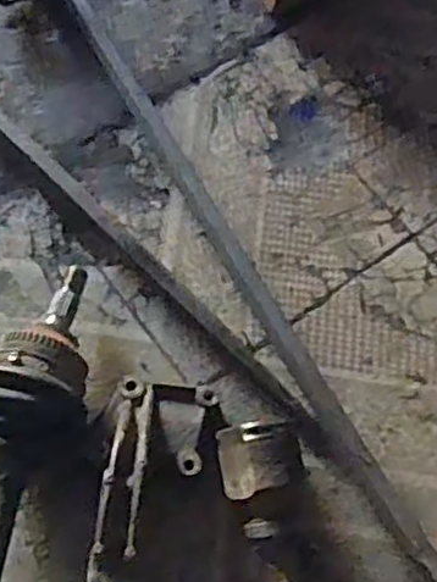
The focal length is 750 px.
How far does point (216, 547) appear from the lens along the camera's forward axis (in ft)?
2.256

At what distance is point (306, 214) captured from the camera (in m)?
0.852

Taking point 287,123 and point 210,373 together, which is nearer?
point 210,373

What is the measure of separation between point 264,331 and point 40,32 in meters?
0.466

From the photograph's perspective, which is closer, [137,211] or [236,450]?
[236,450]

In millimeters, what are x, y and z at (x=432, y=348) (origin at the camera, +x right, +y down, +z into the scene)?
(220, 59, 808)

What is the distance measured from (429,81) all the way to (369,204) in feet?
0.654

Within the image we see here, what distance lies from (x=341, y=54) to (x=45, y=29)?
14.35 inches

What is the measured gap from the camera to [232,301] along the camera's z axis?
787 mm

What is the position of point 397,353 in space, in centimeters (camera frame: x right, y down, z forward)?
(18.1, 6.4, 79.5)

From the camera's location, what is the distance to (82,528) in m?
0.680

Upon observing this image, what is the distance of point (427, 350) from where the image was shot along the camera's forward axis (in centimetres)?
80.6

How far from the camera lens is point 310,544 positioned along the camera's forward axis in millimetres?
695

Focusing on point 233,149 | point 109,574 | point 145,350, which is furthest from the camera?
point 233,149

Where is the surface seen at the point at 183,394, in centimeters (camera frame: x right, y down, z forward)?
(-3.4, 9.8, 71.4)

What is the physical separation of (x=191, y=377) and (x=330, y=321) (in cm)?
16.8

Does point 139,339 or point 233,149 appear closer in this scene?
point 139,339

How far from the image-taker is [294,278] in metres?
0.819

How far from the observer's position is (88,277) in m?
0.796

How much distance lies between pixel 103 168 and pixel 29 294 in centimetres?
16.5

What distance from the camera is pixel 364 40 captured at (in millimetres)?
942

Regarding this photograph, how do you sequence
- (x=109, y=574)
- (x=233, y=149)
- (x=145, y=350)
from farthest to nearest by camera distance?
(x=233, y=149) > (x=145, y=350) > (x=109, y=574)

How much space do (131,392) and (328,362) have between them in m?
0.204
